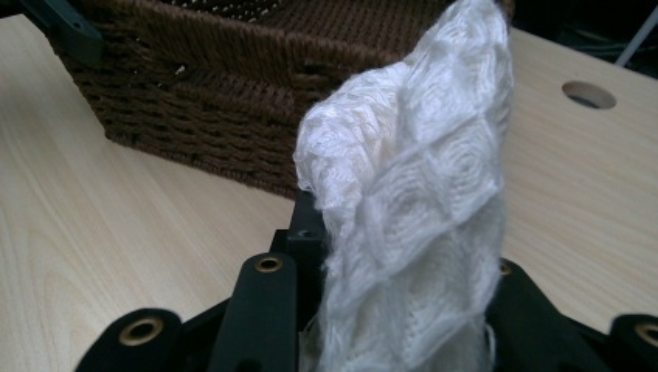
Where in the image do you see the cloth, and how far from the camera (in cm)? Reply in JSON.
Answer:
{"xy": [412, 202], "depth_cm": 6.3}

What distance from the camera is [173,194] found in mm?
241

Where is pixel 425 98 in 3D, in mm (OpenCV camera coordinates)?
(19, -18, 67)

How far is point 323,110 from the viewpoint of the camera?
3.44 inches

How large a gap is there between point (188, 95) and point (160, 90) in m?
0.021

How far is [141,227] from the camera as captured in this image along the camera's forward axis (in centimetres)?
22.2

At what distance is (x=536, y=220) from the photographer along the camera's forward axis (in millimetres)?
234

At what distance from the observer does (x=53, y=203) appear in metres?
0.233

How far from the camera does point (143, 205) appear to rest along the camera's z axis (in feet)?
0.769

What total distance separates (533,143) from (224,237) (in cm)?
26.1

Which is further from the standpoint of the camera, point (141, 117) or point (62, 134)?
point (62, 134)

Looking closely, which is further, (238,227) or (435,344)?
(238,227)

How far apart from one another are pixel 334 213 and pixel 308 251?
13mm

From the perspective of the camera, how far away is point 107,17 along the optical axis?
18.0 centimetres

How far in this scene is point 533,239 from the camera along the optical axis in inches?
8.80

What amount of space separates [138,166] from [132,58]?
3.65 inches

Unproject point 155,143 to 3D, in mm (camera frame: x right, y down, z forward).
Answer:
(-129, -32, 251)

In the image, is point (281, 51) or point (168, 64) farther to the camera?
point (168, 64)

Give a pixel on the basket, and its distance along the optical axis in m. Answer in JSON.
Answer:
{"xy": [256, 99], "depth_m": 0.193}
